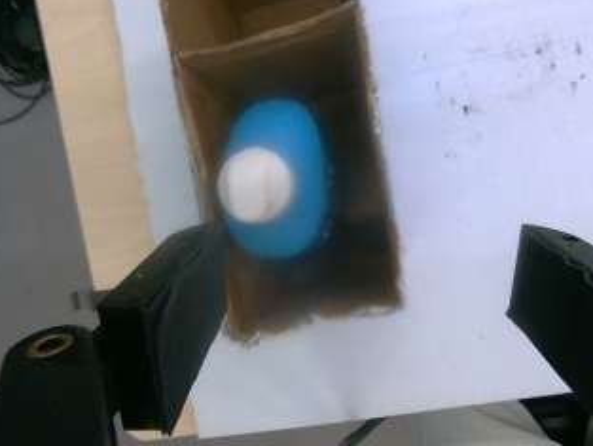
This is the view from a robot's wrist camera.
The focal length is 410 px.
Q: Identify whichever of the white cap and the box lies farther from the camera.
(A) the box
(B) the white cap
A: A
Q: In the real world, how wide is the white cap?
(A) 11.5 cm
(B) 3.1 cm
(C) 4.8 cm
(D) 7.5 cm
A: B
